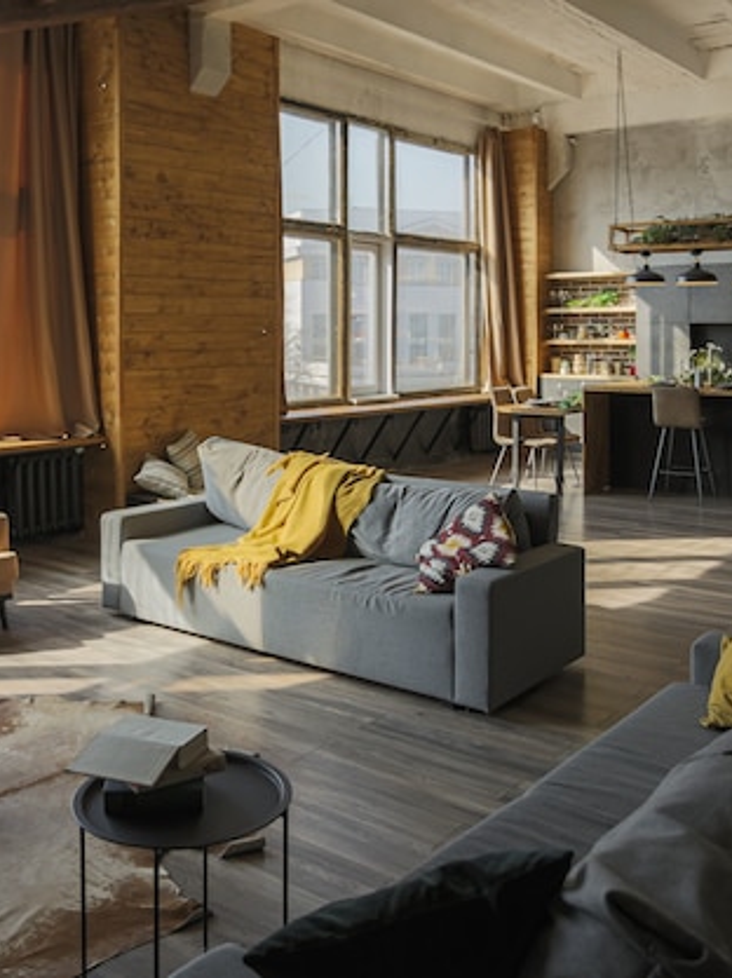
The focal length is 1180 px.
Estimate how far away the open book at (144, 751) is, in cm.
243.8
